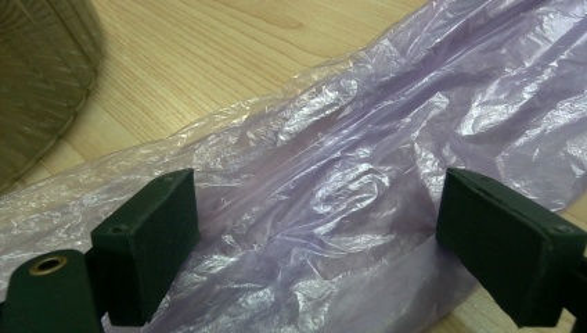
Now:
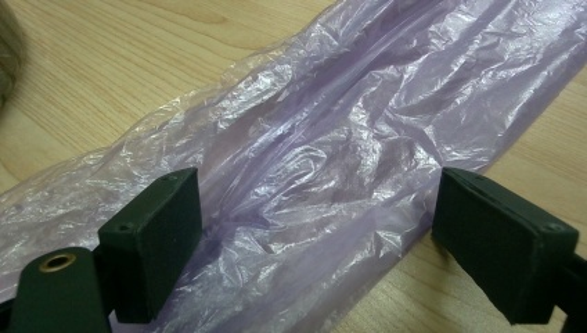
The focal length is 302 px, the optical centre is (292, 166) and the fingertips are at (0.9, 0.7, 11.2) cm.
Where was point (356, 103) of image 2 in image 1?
[421, 125]
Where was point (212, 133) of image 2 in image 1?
[271, 143]
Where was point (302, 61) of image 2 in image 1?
[368, 77]
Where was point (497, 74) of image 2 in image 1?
[575, 107]
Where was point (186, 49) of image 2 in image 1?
[263, 53]
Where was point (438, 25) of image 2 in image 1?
[510, 48]
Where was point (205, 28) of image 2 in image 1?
[281, 32]
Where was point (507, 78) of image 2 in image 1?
[585, 112]
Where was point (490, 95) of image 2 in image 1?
[567, 129]
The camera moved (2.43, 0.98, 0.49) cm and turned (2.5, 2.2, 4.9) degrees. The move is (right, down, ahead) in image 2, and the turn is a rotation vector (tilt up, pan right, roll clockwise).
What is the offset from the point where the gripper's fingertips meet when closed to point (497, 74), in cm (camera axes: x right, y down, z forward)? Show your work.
In image 1: (575, 107)
Lens distortion: small
With the camera's turn undone = (575, 107) rotated by (-2.5, -2.2, -4.9) degrees = (546, 100)
Parallax in x = 546 - 497 = 49 px
Pixels from centre = 546 - 292 = 254 px
Depth = (focal length * move right - pixels from centre * move ahead) / parallax = (302 * 2.43 - 254 * 0.49) / 49 = (733.86 - 124.46) / 49 = 609.4 / 49 = 12.4 cm
Right of the camera = (x - centre x) * depth / focal length = (497 - 292) * 12.4 / 302 = 8.4 cm
Down from the camera = (y - centre y) * depth / focal length = (74 - 166) * 12.4 / 302 = -3.8 cm
Offset = (right, down, depth) - fingertips = (8.4, -3.8, 12.4) - (0.9, 0.7, 11.2) = (7.5, -4.5, 1.2) cm
Between the fingers? no
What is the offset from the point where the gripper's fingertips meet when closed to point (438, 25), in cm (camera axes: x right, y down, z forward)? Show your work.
In image 1: (510, 48)
Lens distortion: small
With the camera's turn undone = (510, 48) rotated by (-2.5, -2.2, -4.9) degrees = (480, 49)
Parallax in x = 480 - 438 = 42 px
Pixels from centre = 480 - 292 = 188 px
Depth = (focal length * move right - pixels from centre * move ahead) / parallax = (302 * 2.43 - 188 * 0.49) / 42 = (733.86 - 92.12) / 42 = 641.74 / 42 = 15.3 cm
Right of the camera = (x - centre x) * depth / focal length = (438 - 292) * 15.3 / 302 = 7.4 cm
Down from the camera = (y - centre y) * depth / focal length = (25 - 166) * 15.3 / 302 = -7.1 cm
Offset = (right, down, depth) - fingertips = (7.4, -7.1, 15.3) - (0.9, 0.7, 11.2) = (6.5, -7.8, 4.1) cm
Between the fingers? no
